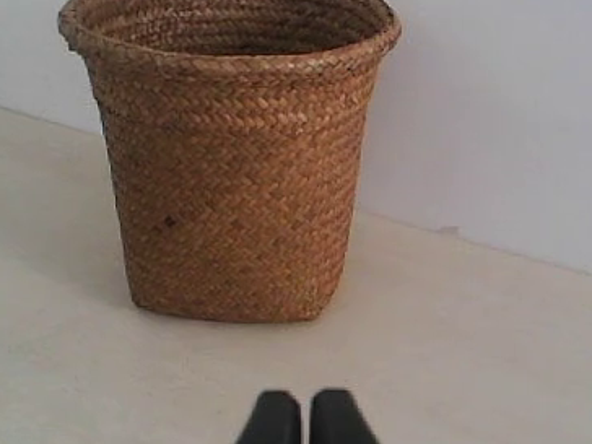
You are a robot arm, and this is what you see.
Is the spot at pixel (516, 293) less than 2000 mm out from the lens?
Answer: yes
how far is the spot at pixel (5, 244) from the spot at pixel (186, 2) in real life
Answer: Somewhere around 286 mm.
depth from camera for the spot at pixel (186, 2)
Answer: 716 mm or so.
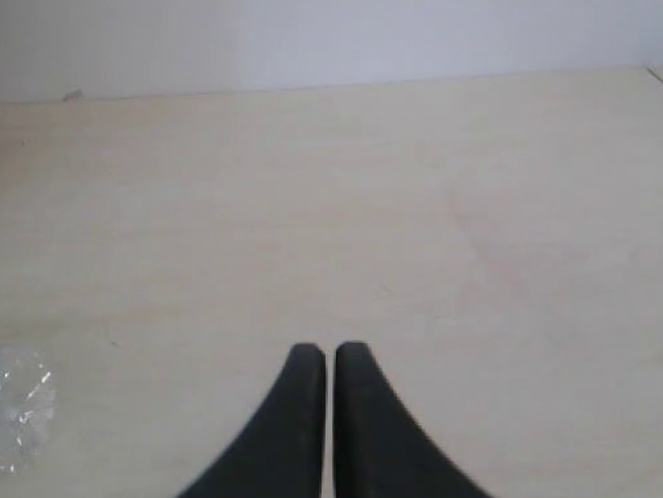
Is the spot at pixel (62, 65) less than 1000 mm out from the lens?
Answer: yes
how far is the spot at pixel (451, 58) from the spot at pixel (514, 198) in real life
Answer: Somewhere around 229 mm.
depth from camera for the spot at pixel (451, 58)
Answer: 648 mm or so.
